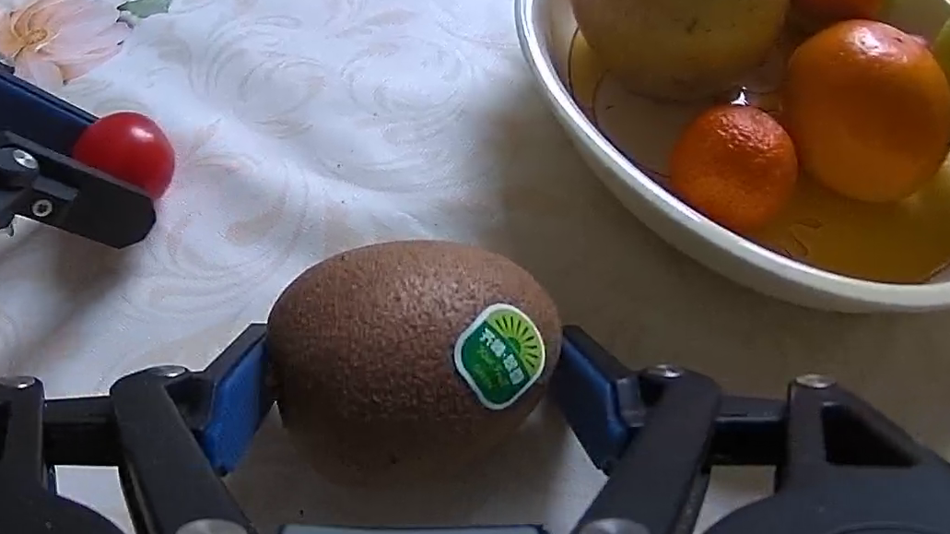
<question>How wide does the hand have to open to take the brown kiwi at [372, 388]? (Unit: cm) Reply in plain English.</question>
<answer>Best guess: 5.2 cm.</answer>
<question>Which has the lower depth value, the tomato at [126, 147] or the green sticker at [500, 350]? Reply in plain English.</question>
<answer>The green sticker, by the look of it.</answer>
<question>How far apart are the brown kiwi at [372, 388] and the tomato at [126, 147] in real space, point to point? (Unit: cm) Reply in plain English.</question>
<answer>approx 11.0 cm</answer>
<question>What's the straight distance from the cream round ceramic bowl at [546, 1] over to the green sticker at [500, 350]? (Unit: cm) Reply in plain English.</question>
<answer>Best guess: 13.1 cm.</answer>
